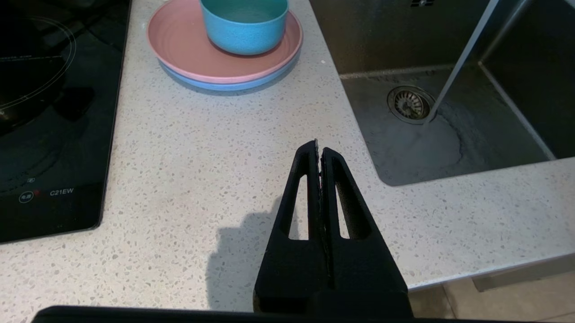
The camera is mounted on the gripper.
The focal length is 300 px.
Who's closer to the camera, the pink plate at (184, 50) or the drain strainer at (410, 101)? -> The pink plate.
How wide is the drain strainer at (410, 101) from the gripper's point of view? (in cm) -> That'd be about 9.6 cm.
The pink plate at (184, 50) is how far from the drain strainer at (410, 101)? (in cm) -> Best guess: 49.8 cm.
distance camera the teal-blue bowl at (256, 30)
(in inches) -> 13.0 in from the camera.
